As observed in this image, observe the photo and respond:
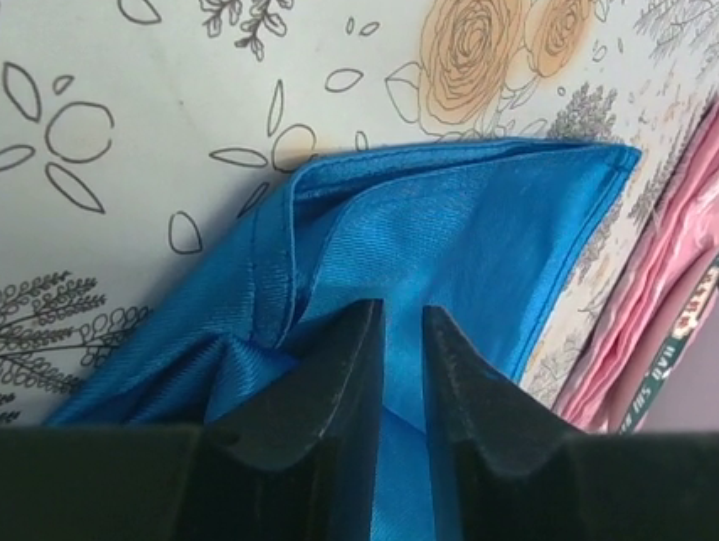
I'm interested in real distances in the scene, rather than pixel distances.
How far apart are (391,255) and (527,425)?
0.07 meters

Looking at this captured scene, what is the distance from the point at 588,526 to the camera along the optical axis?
0.03 metres

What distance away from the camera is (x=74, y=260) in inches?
3.43

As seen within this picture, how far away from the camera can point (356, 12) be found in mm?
103

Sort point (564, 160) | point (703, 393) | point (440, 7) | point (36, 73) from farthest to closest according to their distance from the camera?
point (703, 393)
point (564, 160)
point (440, 7)
point (36, 73)

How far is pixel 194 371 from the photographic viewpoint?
0.352ft

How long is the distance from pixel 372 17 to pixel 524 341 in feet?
0.50

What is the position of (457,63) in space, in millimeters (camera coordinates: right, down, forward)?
(20, -42, 132)

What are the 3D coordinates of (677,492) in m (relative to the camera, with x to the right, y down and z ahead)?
(0.015, 0.011, 0.031)

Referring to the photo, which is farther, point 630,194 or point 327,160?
point 630,194

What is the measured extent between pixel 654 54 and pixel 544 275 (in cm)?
9.0

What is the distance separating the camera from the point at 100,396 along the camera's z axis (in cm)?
9.8

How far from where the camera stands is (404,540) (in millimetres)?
180

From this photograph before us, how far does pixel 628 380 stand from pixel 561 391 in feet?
0.42

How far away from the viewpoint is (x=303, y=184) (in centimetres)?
11.3

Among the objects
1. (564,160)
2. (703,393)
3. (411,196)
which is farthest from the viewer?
(703,393)

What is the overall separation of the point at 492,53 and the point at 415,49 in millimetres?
29

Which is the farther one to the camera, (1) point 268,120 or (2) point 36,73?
(1) point 268,120

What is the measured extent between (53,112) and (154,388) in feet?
0.15

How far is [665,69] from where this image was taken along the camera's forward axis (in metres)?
0.24

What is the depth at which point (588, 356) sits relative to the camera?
368 millimetres

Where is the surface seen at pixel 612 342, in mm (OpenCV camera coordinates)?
(146, 42, 375)
